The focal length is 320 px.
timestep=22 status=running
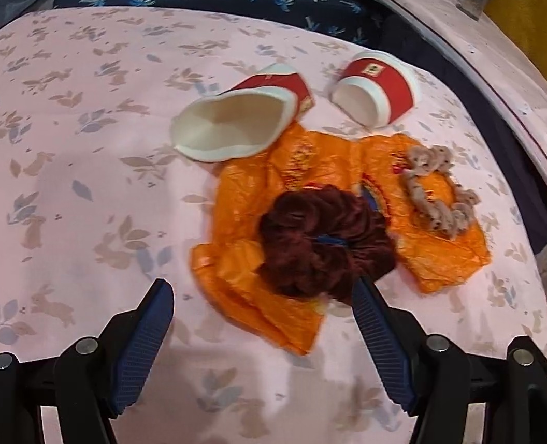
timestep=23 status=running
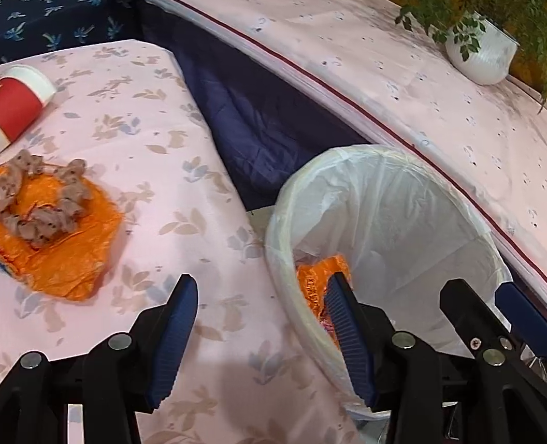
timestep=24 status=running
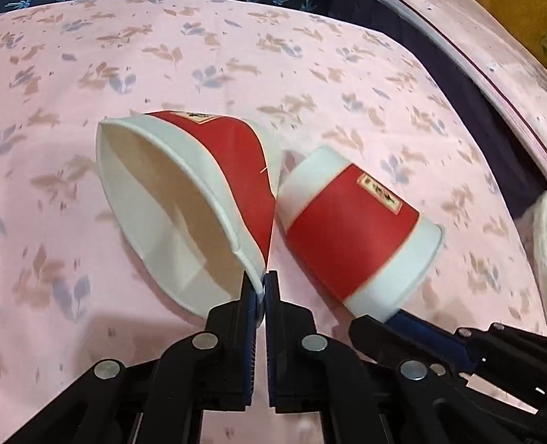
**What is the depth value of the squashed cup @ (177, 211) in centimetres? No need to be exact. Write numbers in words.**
Fourteen centimetres

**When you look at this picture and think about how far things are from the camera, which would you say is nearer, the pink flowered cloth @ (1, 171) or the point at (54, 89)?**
The pink flowered cloth @ (1, 171)

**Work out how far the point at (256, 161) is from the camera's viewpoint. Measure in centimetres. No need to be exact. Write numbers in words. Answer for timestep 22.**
Nineteen centimetres

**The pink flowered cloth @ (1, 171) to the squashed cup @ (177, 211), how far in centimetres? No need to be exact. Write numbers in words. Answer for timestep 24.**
Thirteen centimetres

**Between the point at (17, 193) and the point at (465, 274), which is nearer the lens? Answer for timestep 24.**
The point at (17, 193)

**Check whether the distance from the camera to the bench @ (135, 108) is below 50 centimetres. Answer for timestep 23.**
Yep

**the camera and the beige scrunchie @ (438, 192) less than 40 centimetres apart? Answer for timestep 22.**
Yep

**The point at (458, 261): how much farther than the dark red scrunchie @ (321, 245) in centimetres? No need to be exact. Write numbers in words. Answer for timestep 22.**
Three centimetres

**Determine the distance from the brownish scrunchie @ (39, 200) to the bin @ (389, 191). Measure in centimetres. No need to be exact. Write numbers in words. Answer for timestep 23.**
Thirty-five centimetres

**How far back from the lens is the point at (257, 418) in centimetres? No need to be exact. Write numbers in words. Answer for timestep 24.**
Thirteen centimetres

